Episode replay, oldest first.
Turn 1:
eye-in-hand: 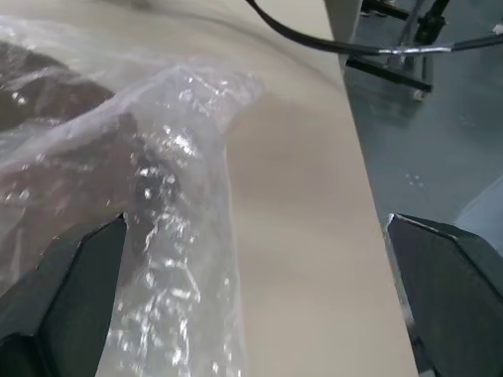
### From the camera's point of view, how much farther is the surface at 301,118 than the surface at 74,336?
20.9 centimetres

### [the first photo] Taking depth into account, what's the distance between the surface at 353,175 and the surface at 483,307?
18.3 centimetres

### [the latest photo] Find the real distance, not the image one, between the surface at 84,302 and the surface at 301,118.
22.6 centimetres

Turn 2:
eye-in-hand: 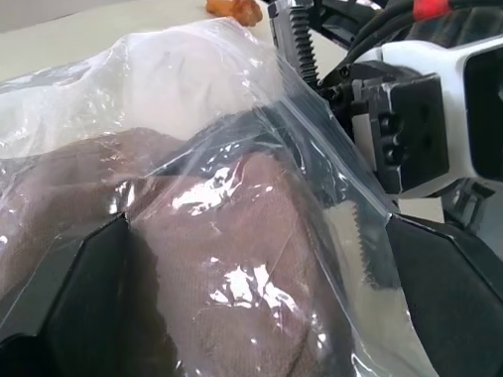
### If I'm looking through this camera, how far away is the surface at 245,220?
9.8 centimetres

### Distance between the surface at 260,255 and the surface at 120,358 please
3.8 centimetres

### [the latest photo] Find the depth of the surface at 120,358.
8.2 centimetres

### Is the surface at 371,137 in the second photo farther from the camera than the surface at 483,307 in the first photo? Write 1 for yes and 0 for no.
1

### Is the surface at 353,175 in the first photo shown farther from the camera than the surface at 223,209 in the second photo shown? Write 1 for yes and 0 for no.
1

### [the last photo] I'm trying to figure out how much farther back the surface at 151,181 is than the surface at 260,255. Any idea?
2.1 centimetres

